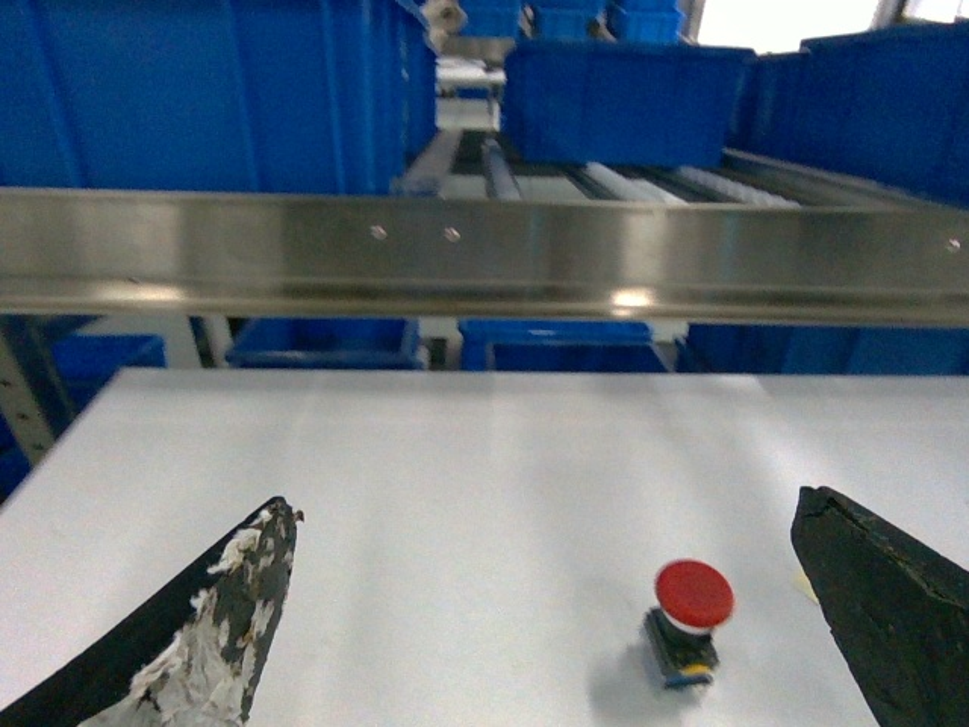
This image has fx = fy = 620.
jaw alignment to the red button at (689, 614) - Right: 8 centimetres, then down: 17 centimetres.
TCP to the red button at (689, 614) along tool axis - 12 centimetres.
